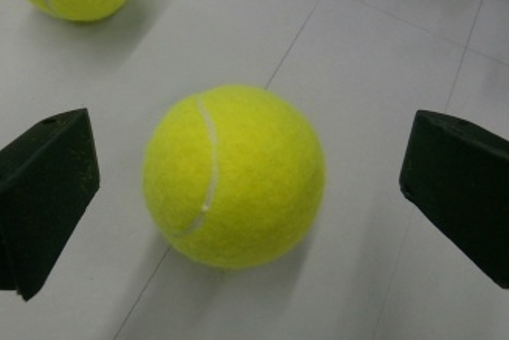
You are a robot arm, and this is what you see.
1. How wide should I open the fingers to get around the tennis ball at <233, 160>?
About 6.0 cm
